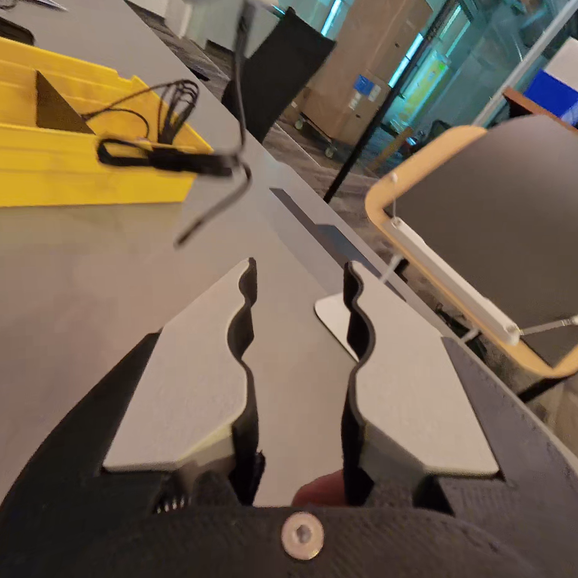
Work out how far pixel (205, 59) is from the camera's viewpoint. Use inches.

Approximately 179.0 in

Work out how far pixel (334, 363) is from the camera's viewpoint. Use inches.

Approximately 18.6 in

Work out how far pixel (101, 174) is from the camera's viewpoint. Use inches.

Approximately 17.3 in

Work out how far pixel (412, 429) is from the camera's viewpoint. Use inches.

Approximately 2.7 in

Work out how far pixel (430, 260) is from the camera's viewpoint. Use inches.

Approximately 17.1 in

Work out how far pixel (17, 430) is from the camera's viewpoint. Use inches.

Approximately 10.0 in

